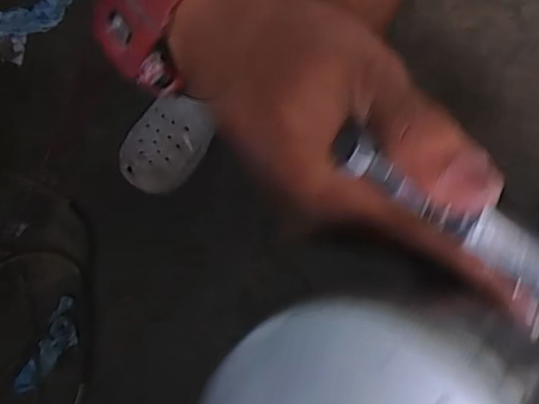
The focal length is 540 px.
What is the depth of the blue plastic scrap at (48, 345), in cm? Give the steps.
Edge pixels: (72, 295), (18, 394)
Actual size ≈ 15.4 cm
Size in the image = √((72 - 18)² + (394 - 295)²) = 113 px
Distance = focal length · actual size / size in the image = 540 · 15.4 / 113 = 73.6 cm
